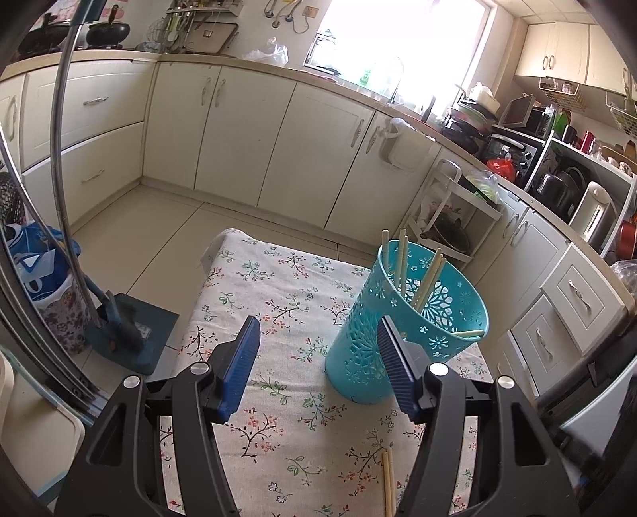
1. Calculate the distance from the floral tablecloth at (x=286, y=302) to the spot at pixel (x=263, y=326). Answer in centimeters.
5.7
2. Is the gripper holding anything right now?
No, its jaws are open and nothing is gripped between them.
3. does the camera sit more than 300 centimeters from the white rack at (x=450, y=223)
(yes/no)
No.
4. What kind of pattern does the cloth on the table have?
Small floral sprigs and branches
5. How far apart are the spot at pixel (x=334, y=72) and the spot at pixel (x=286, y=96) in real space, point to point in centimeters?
65.6
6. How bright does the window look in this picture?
Very bright, washed out to white
